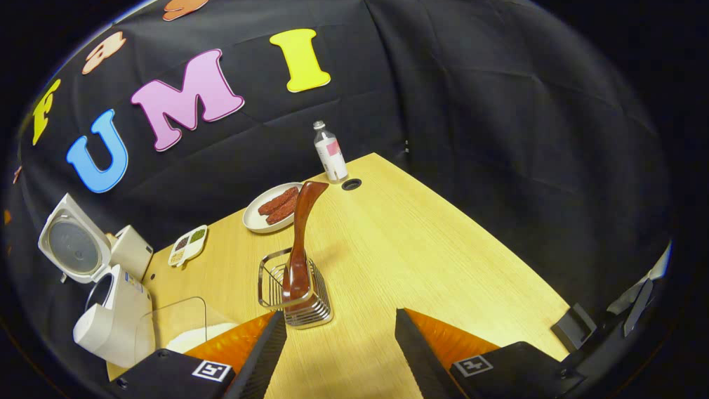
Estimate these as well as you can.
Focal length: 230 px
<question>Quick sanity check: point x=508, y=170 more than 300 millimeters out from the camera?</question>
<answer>yes</answer>
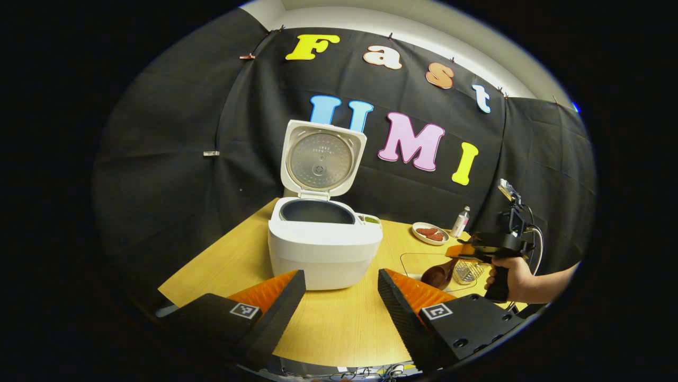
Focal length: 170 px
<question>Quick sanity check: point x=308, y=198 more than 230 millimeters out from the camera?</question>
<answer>yes</answer>
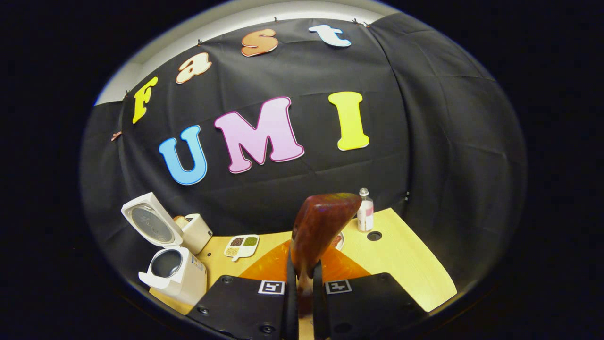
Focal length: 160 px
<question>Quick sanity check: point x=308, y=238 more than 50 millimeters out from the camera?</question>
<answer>yes</answer>
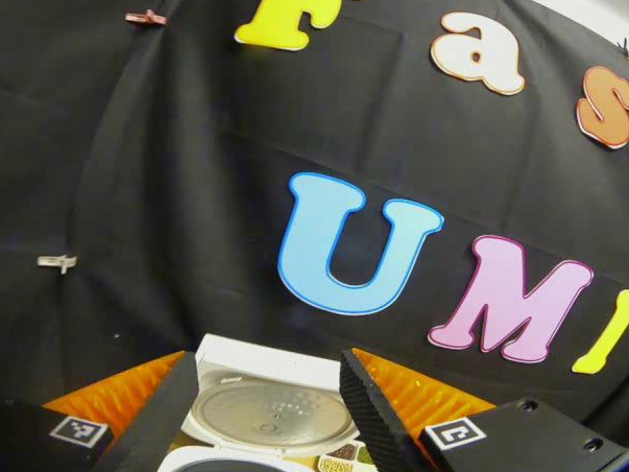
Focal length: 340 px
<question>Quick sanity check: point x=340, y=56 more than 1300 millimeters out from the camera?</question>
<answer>no</answer>
